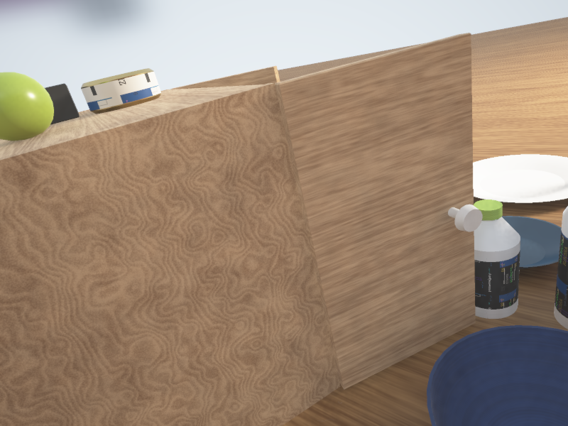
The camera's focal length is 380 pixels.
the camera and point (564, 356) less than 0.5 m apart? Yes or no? Yes
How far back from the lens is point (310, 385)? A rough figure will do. Approx. 0.41 m
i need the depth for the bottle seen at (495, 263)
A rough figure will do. Approx. 0.44 m
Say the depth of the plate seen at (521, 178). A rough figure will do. Approx. 0.79 m
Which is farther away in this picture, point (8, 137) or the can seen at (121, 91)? The can seen at (121, 91)
